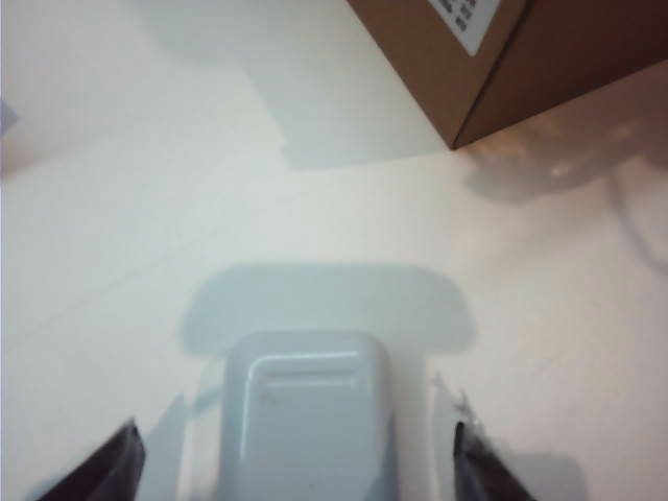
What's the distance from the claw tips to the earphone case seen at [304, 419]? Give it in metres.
0.017 m.
